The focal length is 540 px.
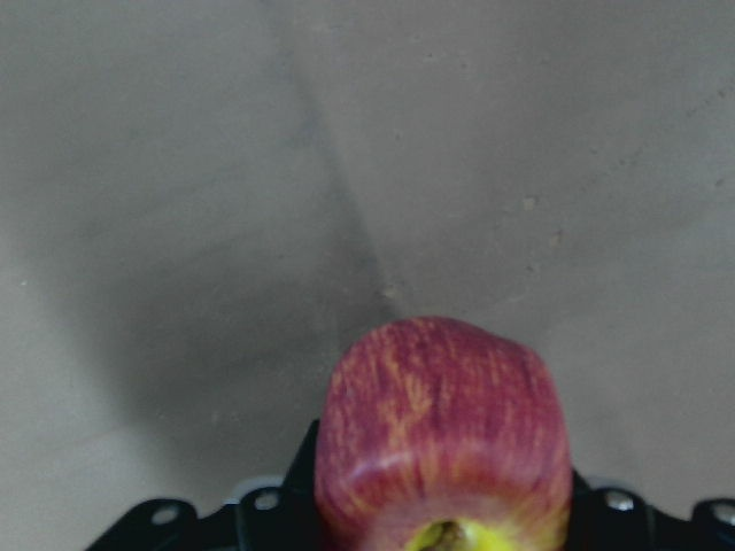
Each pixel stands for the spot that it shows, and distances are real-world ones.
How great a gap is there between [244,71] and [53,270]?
8.7 cm

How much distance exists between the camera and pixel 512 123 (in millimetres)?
156

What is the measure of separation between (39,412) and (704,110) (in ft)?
0.765

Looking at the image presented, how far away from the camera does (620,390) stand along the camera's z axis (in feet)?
0.592

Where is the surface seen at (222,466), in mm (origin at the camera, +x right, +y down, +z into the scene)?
(-55, 67, 188)

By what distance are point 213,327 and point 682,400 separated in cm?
15.9

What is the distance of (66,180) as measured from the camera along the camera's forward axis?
161 mm

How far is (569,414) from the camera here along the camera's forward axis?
7.19 inches

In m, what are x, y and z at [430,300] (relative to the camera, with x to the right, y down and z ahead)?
(0.017, 0.008, 0.171)

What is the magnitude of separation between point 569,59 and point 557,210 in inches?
1.70

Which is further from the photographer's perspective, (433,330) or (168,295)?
(168,295)

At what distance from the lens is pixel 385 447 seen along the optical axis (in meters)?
0.106

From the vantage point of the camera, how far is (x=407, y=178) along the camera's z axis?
0.526ft

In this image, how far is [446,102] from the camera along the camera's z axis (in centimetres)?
15.5

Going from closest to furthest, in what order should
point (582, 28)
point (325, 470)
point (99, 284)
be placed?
1. point (325, 470)
2. point (582, 28)
3. point (99, 284)

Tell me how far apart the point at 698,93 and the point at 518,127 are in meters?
0.053

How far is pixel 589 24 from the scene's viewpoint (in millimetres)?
149

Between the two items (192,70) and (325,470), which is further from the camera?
(192,70)

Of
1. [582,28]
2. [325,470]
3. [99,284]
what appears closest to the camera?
[325,470]

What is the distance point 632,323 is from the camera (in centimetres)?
17.4

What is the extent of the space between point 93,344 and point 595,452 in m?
0.174

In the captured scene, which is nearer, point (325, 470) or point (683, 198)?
point (325, 470)

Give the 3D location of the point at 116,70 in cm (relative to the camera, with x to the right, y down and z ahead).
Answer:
(-7.4, -5.8, 15.2)
